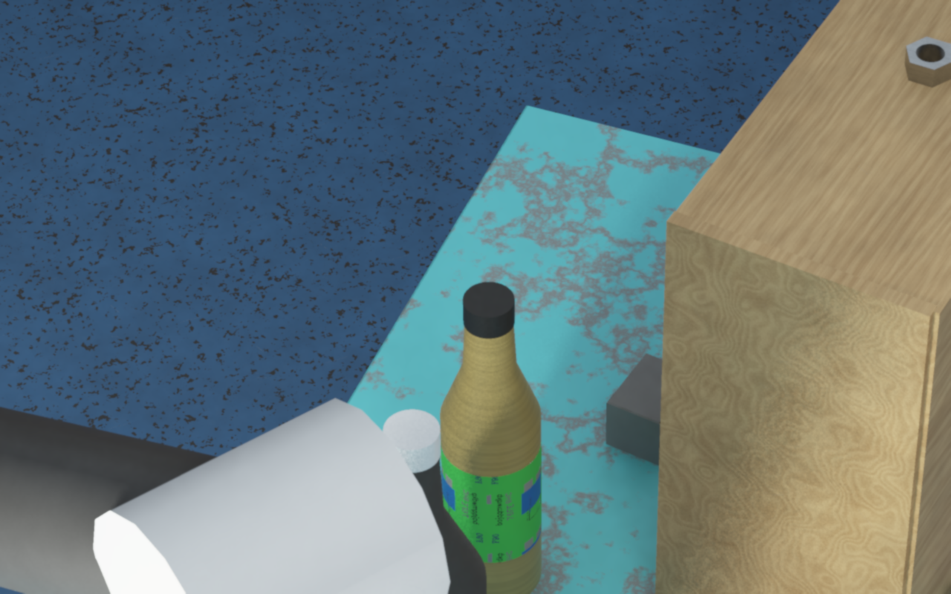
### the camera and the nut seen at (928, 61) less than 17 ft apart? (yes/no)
yes

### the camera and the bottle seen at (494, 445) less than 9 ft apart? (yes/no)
yes

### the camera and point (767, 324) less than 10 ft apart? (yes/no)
yes

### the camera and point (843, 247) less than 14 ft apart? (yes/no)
yes

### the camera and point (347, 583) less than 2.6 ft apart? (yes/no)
no

